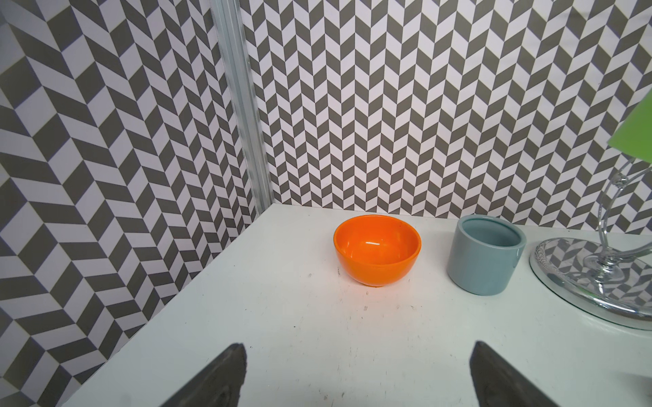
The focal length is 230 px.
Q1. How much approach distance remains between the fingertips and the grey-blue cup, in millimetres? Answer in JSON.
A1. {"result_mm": 158}

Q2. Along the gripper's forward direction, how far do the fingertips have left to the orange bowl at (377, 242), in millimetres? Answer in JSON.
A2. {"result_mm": 262}

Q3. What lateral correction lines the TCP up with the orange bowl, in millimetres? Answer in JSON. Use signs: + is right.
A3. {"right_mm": 62}

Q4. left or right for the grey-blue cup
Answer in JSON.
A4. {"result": "right"}

